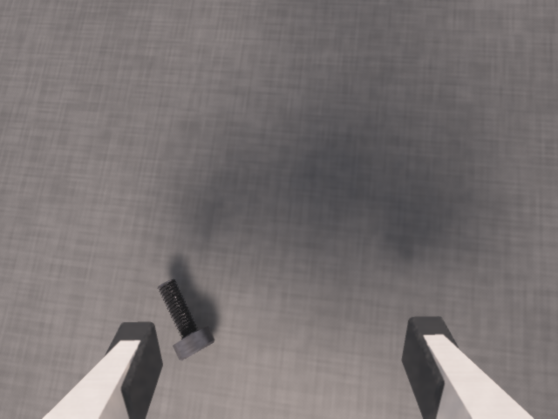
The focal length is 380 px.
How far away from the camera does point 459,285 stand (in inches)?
5.95

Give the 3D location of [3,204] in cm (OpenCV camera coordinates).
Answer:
(-12.9, -0.2, 17.9)

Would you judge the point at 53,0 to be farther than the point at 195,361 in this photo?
Yes

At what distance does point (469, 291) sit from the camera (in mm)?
150

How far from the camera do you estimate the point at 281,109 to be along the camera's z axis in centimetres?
17.4

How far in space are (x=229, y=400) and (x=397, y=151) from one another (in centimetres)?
12.4

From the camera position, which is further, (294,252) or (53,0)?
(53,0)

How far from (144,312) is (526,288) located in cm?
15.5

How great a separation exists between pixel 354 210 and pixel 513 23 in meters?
0.112

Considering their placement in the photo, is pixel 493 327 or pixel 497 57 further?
pixel 497 57

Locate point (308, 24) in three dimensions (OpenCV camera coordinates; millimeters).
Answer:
(14, -88, 181)

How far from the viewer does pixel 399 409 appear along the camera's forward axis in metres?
0.145

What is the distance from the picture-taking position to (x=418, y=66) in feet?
0.562

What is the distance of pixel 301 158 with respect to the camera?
6.63 inches

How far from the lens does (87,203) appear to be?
17.4 cm

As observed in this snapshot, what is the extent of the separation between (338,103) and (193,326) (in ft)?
0.373

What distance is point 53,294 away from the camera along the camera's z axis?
0.168 meters
